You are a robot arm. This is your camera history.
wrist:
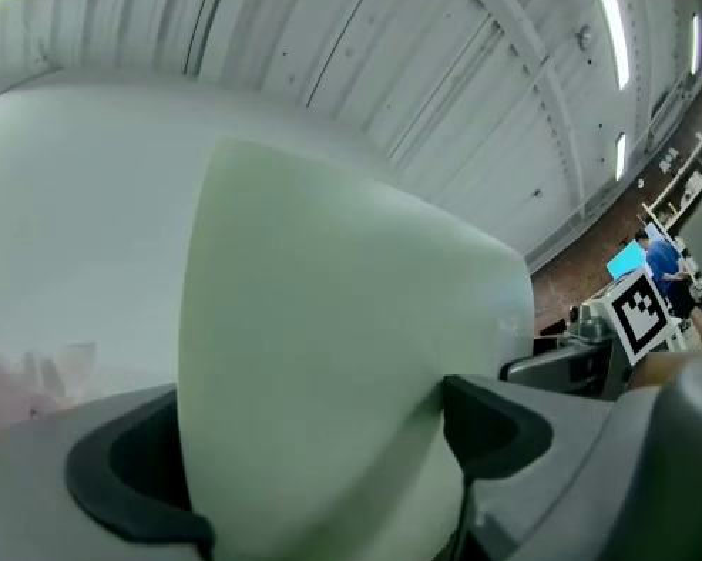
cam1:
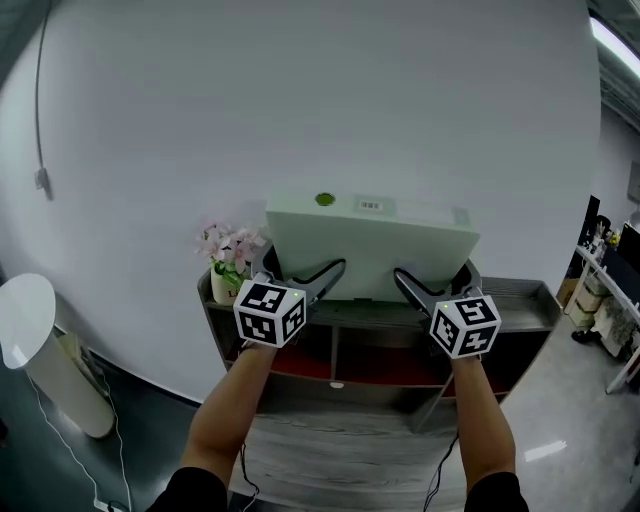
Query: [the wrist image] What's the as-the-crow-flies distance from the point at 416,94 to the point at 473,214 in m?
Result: Just about 1.89 meters.
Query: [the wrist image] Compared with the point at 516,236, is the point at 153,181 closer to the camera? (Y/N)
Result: Y
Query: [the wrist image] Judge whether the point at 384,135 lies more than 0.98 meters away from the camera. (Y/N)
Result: Y
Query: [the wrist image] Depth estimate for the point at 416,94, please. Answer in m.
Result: Approximately 1.33 meters.
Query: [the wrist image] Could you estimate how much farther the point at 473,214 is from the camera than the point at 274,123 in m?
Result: Looks like 2.03 meters.
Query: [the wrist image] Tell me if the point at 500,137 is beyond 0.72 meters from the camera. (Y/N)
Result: Y
